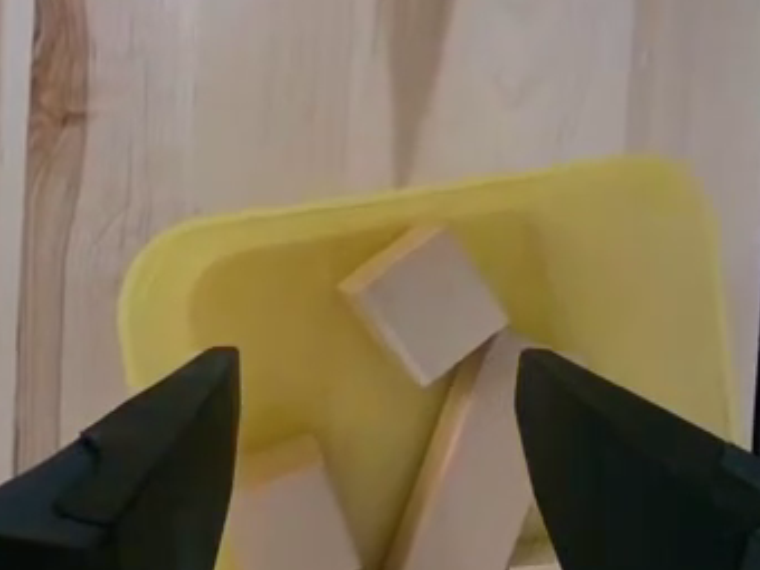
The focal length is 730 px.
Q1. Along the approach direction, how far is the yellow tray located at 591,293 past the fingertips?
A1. 8.9 cm.

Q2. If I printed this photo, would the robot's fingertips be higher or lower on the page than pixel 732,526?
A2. In the photo, the robot's fingertips appear higher than pixel 732,526.

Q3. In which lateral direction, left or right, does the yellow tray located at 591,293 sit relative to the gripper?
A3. I'd say right.

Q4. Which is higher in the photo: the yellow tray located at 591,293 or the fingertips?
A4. The yellow tray located at 591,293 is higher in the photo.

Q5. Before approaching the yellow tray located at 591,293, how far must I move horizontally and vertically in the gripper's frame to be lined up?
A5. It's 6.3 cm to the right and 2.2 cm down in the gripper's frame.

